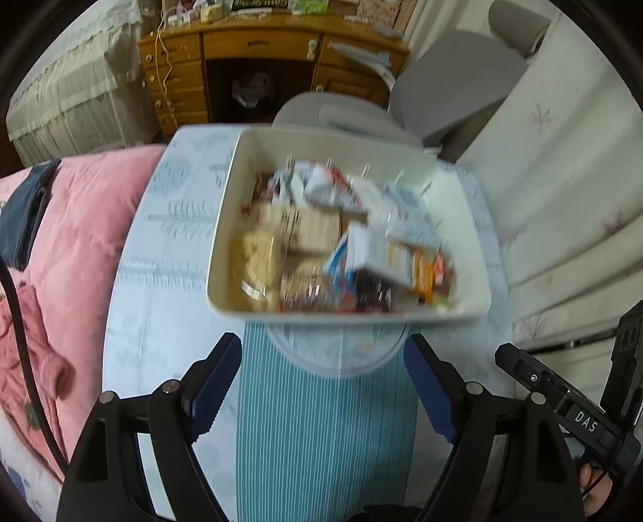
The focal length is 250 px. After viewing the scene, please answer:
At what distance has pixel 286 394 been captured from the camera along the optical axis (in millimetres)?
264

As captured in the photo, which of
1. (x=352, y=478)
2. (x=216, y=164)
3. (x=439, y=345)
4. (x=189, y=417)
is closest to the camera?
(x=189, y=417)

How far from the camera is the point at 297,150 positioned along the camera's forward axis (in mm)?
324

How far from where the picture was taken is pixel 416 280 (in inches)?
10.26

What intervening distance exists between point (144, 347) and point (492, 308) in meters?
0.538

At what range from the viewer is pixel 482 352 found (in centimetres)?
32.5

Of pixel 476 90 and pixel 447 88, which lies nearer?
pixel 476 90

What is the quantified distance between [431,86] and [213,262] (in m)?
0.742

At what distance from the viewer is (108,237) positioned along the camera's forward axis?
403mm

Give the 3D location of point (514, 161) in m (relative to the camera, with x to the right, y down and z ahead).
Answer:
(0.394, -0.225, 0.348)

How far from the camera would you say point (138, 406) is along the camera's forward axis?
0.206 feet

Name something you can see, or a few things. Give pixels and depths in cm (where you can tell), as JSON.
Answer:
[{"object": "wooden desk", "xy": [257, 52]}, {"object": "pale tree-print cloth", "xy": [160, 257], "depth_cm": 29.0}, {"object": "teal striped runner", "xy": [321, 433], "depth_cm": 25.3}, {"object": "grey office chair", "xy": [434, 88], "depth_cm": 50.2}, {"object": "pink quilt", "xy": [72, 224]}, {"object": "white rectangular bin", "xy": [225, 240], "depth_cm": 24.4}]

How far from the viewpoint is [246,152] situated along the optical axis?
0.955 ft

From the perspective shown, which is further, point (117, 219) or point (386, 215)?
point (117, 219)

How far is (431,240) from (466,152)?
0.362 metres

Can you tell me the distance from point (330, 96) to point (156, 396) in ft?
3.341

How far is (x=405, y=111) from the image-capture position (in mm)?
635

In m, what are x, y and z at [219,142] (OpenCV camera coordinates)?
(-0.181, -0.233, 0.373)
